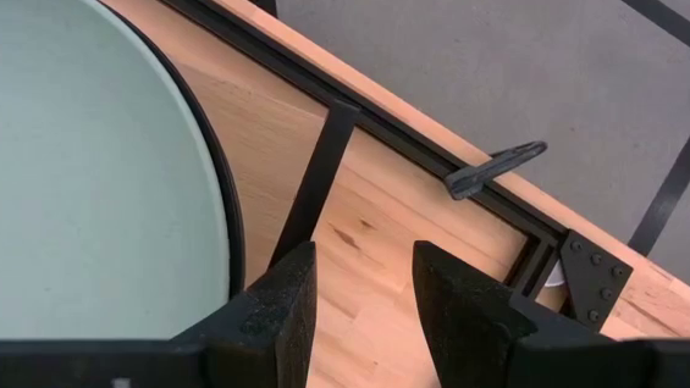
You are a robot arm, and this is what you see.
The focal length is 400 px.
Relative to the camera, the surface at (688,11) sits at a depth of 1.40 metres.
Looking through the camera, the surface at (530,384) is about 0.06 metres away.
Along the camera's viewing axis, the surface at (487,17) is 1.28 metres out.
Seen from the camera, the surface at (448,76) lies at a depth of 1.25 metres.
